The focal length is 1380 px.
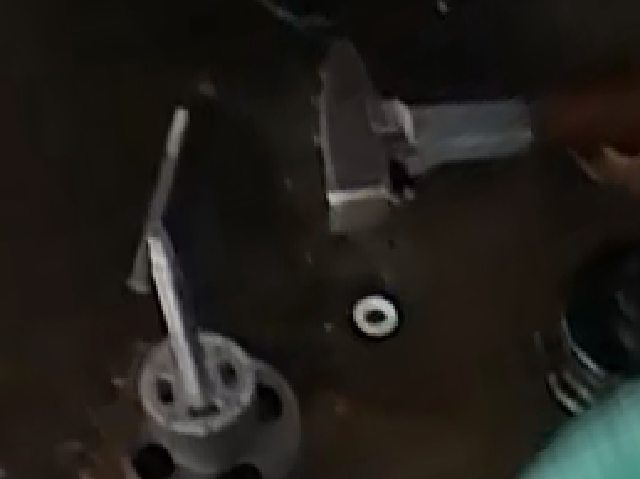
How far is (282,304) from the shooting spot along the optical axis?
2.551ft

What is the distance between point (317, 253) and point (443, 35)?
0.19 m

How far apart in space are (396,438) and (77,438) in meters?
0.16

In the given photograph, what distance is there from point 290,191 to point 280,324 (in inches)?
3.03

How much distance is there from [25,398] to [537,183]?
292 millimetres

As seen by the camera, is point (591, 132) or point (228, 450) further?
point (591, 132)

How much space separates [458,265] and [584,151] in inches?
3.84

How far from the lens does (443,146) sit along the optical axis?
741 mm

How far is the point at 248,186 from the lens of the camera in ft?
2.52

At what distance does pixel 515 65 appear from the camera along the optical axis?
2.932 feet

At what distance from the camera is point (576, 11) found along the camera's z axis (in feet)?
2.96

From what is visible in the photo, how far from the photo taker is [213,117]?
2.582ft

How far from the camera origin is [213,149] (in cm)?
77.6

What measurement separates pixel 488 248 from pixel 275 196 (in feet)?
0.41

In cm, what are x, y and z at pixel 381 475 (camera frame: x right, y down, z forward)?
(2.9, 11.2, 65.4)

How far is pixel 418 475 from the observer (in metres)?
0.66

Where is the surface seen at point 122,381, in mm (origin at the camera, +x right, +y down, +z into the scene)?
(-101, 73, 705)

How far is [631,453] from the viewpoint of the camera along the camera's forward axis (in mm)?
452

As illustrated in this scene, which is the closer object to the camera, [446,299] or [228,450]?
[228,450]

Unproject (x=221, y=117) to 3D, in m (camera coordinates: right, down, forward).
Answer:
(-0.056, -0.070, 0.787)
